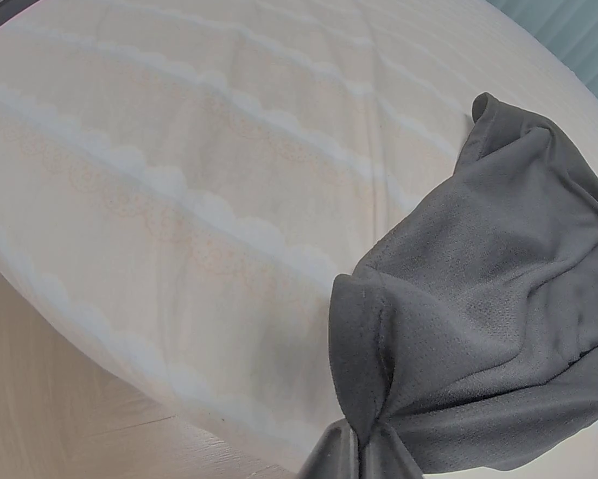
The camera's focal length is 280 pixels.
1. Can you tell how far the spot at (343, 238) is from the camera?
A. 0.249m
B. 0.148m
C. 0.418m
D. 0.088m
B. 0.148m
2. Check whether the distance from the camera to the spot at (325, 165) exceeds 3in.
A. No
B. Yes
B. Yes
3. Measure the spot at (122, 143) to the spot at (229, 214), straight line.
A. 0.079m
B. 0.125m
A. 0.079m
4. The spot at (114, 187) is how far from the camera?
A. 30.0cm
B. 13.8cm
B. 13.8cm
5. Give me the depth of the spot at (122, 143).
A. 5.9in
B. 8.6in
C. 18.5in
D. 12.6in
A. 5.9in
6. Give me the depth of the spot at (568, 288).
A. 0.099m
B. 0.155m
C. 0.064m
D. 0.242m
B. 0.155m
